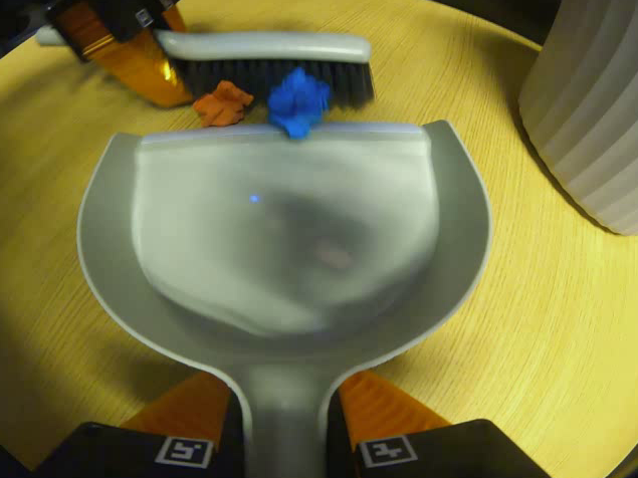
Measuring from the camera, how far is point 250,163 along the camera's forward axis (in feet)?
0.581

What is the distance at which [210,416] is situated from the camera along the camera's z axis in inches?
3.44

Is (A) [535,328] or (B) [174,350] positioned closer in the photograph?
(B) [174,350]

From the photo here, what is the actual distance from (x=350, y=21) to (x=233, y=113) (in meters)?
0.211

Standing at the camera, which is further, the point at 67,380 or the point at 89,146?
the point at 89,146

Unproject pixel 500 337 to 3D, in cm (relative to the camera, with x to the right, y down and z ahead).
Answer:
(10.3, 6.3, 15.1)

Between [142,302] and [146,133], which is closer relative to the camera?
[142,302]

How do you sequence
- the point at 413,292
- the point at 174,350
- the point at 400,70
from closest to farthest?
the point at 174,350
the point at 413,292
the point at 400,70

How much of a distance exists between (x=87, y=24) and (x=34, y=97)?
9.05 inches

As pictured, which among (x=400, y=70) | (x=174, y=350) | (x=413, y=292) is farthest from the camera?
(x=400, y=70)

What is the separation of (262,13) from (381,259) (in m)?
0.333

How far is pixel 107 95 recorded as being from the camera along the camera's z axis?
217 mm

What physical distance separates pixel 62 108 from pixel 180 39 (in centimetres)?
17.3

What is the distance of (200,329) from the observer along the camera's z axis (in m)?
0.144

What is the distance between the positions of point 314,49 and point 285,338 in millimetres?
183

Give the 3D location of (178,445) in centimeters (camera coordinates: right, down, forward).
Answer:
(-3.5, 6.5, 6.3)

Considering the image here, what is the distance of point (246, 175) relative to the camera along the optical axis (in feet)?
0.574

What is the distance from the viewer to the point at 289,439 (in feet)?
0.281

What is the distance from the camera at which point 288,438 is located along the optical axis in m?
0.086

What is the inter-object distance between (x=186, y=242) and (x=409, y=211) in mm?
123

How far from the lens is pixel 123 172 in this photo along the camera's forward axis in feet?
0.537

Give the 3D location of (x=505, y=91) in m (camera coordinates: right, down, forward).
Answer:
(0.182, -0.151, 0.234)

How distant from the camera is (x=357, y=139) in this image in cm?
18.2
